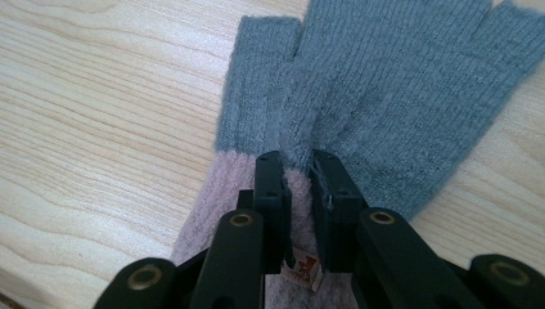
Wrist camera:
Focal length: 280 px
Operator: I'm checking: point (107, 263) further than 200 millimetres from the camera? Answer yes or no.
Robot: No
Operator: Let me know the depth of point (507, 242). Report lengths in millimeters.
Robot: Around 108 millimetres
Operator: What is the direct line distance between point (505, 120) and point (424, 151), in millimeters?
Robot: Around 49 millimetres
